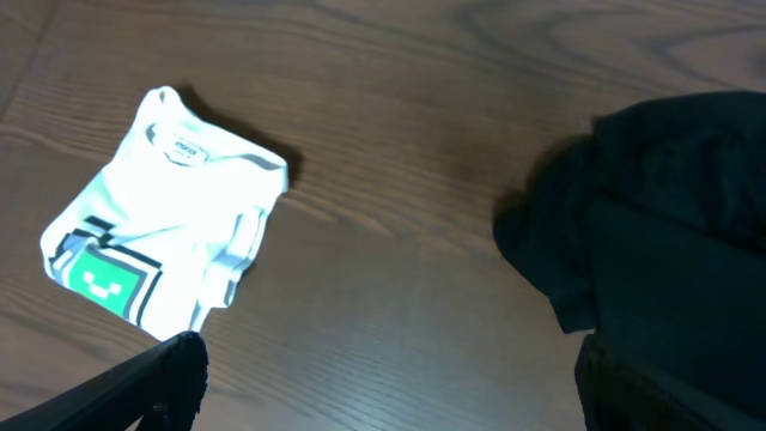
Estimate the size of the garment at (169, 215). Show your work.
Physical size ≈ 19.8 cm
Edges: (110, 310), (223, 131)
Size in the image = sqrt((223 - 110)^2 + (310 - 131)^2) = 212 px
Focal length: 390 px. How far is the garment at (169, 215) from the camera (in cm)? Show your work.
Distance = focal length * physical size / size in the image = 390 * 19.8 / 212 = 36.4 cm
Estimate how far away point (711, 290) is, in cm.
32.0
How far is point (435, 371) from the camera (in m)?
0.347
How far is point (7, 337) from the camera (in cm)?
41.3
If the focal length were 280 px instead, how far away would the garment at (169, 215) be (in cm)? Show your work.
Distance = focal length * physical size / size in the image = 280 * 19.8 / 212 = 26.2 cm
